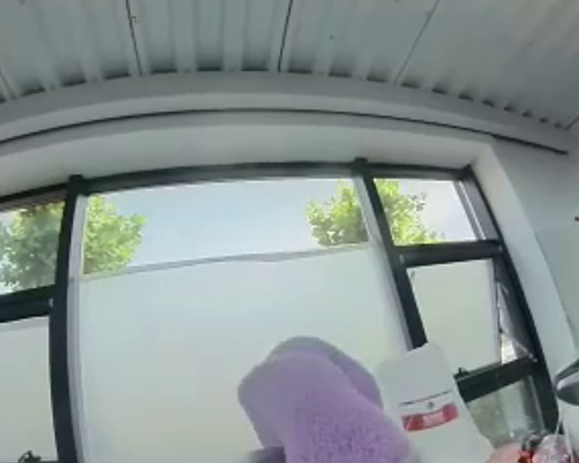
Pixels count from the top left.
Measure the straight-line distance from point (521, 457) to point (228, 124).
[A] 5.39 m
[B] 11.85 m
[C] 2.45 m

C

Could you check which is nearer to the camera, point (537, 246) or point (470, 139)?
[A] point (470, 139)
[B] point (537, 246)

B

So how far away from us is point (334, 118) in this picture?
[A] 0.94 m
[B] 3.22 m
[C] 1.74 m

C

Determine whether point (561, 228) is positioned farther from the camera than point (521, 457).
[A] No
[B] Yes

B

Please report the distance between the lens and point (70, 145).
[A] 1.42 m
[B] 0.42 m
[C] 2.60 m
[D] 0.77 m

A

